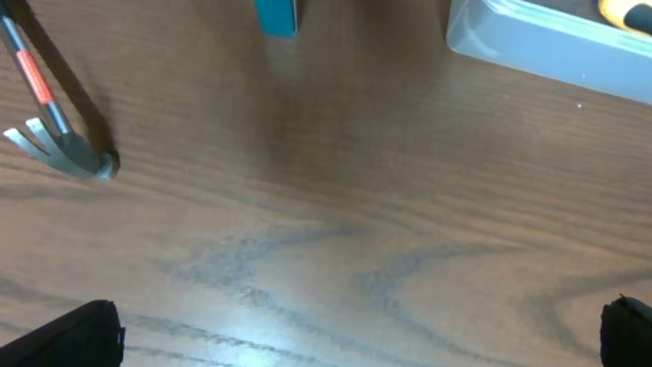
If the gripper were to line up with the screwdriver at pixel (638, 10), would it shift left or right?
Right
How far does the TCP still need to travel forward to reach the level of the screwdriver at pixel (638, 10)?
23.8 cm
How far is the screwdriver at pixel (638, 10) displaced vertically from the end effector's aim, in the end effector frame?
Up 2.5 cm
